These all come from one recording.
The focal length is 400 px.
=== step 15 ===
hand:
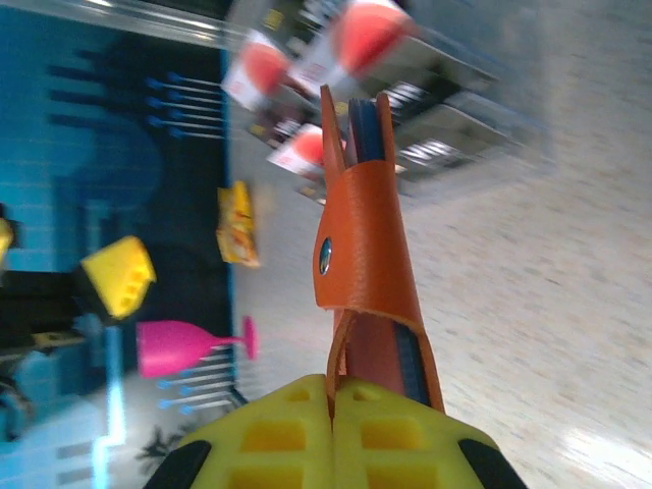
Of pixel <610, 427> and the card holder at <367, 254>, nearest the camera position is the card holder at <367, 254>.
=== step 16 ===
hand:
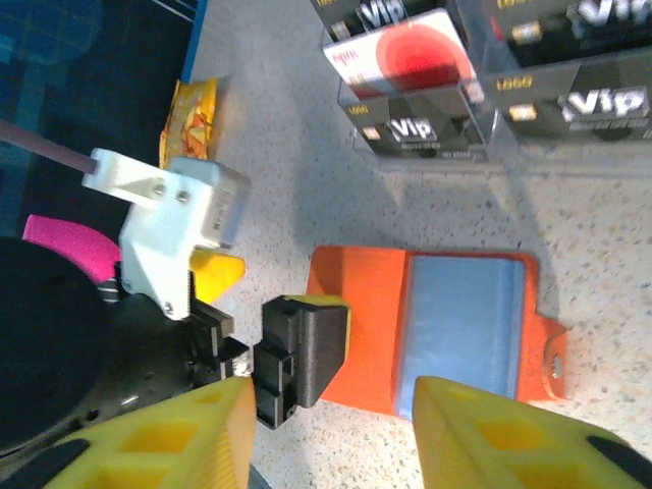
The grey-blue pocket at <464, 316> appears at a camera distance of 8.4 in.
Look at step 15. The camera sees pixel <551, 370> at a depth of 7.6 in.
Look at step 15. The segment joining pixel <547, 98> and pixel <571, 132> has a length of 0.9 in.
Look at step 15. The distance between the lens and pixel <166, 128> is 30.5 in.
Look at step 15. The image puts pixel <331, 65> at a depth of 8.6 in.
